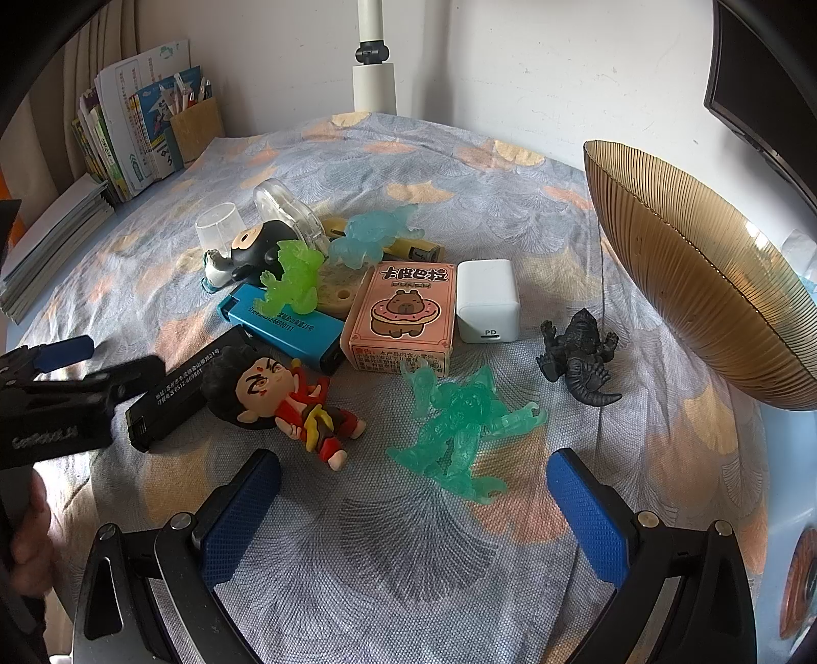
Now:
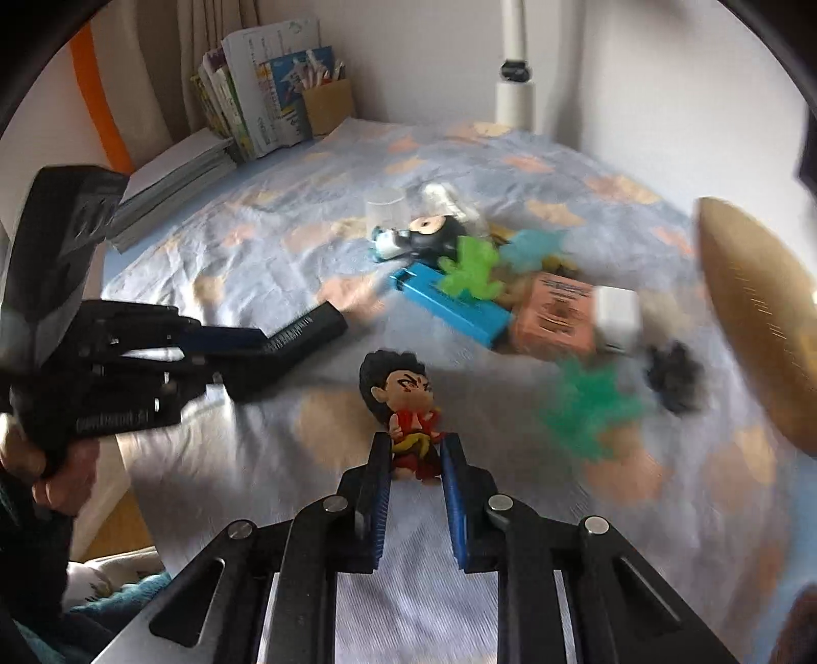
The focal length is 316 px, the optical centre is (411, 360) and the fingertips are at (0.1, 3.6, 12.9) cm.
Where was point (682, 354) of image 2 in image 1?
[588, 324]
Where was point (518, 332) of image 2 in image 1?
[348, 346]
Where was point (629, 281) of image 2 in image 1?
[509, 250]
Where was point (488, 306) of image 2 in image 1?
[317, 319]
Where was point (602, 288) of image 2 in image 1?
[462, 265]
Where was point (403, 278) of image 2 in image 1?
[228, 306]
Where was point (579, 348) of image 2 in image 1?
[431, 350]
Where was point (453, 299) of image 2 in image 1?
[274, 320]
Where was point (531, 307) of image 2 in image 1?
[365, 309]
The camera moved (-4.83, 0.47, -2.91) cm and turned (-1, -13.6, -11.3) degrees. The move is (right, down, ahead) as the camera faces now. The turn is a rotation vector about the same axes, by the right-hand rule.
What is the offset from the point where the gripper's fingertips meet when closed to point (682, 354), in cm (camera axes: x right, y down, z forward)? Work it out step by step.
Match in image 1: (588, 324)
Lens distortion: too large to triangulate
Depth by eye ≈ 13.1 cm
Right of the camera ≈ 15.6 cm
Down from the camera ≈ -0.3 cm
From the fingertips = (right, down, depth) − fingertips = (15.6, -0.3, 13.1) − (0.1, 3.6, 12.9) = (15.5, -3.9, 0.2) cm
Between the fingers? no
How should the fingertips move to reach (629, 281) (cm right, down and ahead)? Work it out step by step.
Match in image 1: (509, 250)
Lens distortion: too large to triangulate
Depth by eye ≈ 19.2 cm
Right of the camera ≈ 16.5 cm
Down from the camera ≈ -6.0 cm
From the fingertips = (right, down, depth) − fingertips = (16.5, -6.0, 19.2) − (0.1, 3.6, 12.9) = (16.4, -9.6, 6.3) cm
Between the fingers? no
